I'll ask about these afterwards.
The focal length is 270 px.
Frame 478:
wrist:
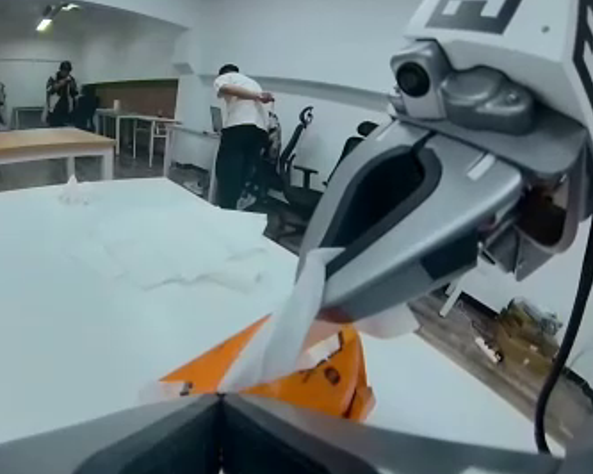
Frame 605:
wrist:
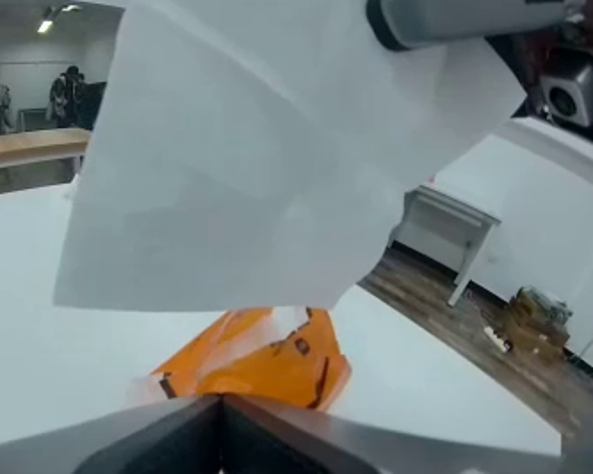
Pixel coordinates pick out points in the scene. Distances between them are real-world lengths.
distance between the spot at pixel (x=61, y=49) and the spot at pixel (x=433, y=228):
598.4cm
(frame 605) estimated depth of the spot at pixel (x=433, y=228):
235.7cm
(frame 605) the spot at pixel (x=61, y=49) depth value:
299.1cm
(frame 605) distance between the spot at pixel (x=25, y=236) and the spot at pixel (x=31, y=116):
552.7cm
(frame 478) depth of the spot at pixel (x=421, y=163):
13.1cm
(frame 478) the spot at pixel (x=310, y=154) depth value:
277.0cm
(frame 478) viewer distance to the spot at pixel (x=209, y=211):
45.4cm
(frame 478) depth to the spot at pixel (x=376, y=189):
14.8cm
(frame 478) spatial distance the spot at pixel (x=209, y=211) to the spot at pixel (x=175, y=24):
364.5cm
